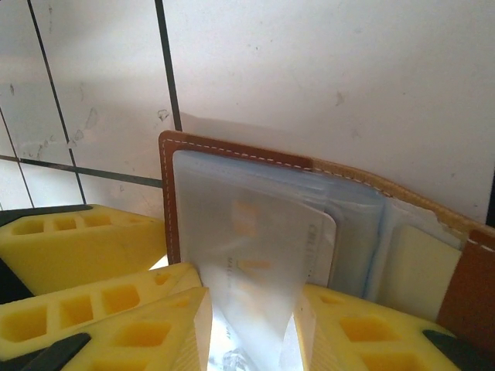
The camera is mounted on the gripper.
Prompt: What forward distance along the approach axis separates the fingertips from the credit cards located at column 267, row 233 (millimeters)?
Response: The gripper's remaining advance to be level with the credit cards located at column 267, row 233 is 8 millimeters.

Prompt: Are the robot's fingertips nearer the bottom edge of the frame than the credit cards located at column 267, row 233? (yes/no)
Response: Yes.

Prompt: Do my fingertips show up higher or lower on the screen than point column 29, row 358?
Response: The fingertips are higher in the 2D image.

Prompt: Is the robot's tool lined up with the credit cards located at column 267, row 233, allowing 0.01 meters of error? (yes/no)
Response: No.

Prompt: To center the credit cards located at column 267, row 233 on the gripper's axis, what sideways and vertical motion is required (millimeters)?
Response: The alignment correction needed for the credit cards located at column 267, row 233 in the gripper frame is 4 millimeters right and 20 millimeters up.

